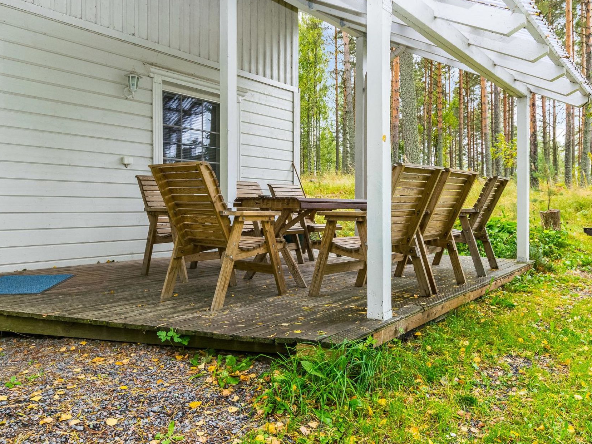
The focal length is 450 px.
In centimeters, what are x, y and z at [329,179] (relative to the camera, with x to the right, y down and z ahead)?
(100, -127, 1344)

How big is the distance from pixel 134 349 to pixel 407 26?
4197 mm

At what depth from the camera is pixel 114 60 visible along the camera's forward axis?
16.7 ft

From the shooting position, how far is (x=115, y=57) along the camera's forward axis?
5.09 meters

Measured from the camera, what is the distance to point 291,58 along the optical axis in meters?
7.32

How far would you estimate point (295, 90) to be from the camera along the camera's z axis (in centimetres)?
735

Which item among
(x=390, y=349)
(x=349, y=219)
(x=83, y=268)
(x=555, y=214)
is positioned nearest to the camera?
(x=390, y=349)

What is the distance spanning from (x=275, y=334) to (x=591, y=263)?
17.0 ft

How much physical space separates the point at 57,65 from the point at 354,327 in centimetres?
414

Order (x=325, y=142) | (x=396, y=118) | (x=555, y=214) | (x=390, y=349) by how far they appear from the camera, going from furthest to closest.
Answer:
1. (x=325, y=142)
2. (x=396, y=118)
3. (x=555, y=214)
4. (x=390, y=349)

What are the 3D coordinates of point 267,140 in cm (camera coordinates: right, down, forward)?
(-43, -124, 689)

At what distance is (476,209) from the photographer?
14.3ft

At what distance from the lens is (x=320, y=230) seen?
455 cm

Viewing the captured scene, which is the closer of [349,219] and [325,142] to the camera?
[349,219]

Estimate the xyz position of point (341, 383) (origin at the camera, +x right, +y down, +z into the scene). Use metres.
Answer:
(0.21, 0.72, 2.06)

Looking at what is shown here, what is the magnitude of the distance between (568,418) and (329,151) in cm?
1958

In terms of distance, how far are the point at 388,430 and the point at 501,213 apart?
9.24 m

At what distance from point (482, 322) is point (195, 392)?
2157 millimetres

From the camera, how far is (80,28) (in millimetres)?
4792

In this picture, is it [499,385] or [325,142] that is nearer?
[499,385]

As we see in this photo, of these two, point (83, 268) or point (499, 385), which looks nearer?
point (499, 385)

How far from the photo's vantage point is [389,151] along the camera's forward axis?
2.57 m

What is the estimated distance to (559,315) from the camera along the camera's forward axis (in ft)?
11.5
